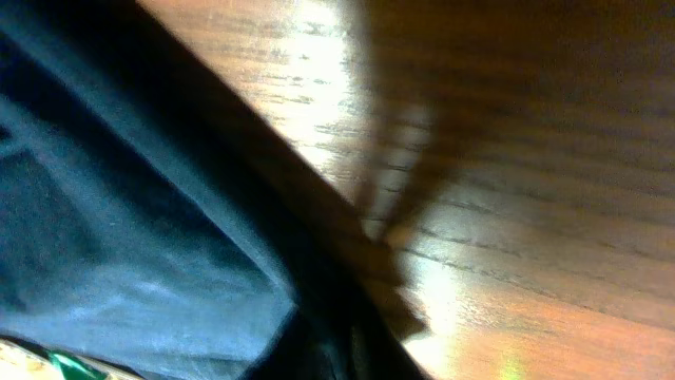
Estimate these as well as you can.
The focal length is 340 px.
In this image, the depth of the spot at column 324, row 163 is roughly 0.065 m.
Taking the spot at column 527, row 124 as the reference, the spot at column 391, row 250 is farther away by 0.031 m.
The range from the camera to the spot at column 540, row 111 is 0.046 m.
